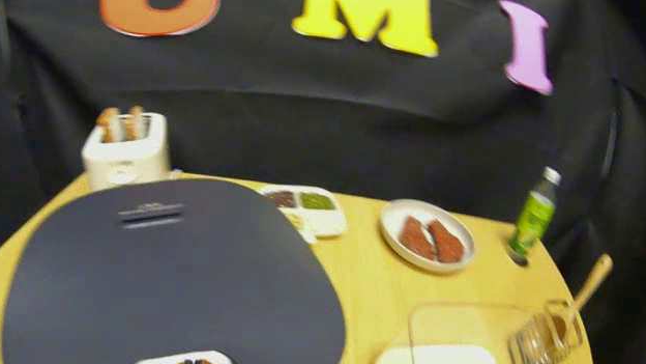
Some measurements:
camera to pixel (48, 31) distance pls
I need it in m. 0.494 metres
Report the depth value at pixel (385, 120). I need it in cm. 75.5 centimetres
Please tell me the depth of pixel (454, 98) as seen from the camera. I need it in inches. 29.2 inches
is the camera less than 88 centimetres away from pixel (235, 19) yep
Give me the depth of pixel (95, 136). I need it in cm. 41.8 centimetres
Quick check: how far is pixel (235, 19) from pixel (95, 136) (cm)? 39.8 centimetres
